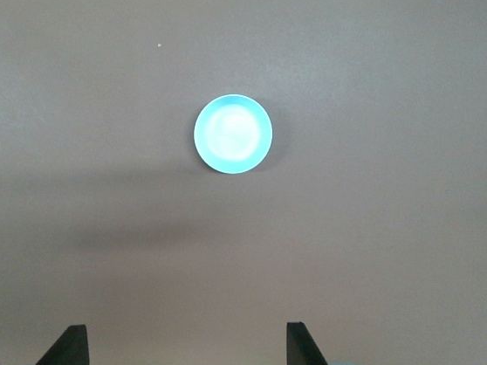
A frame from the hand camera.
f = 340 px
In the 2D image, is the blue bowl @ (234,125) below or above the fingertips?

above

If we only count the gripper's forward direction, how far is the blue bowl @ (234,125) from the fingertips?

about 0.415m

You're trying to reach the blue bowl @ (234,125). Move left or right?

right

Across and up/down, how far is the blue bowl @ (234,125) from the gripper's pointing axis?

right 0.055m; up 0.146m

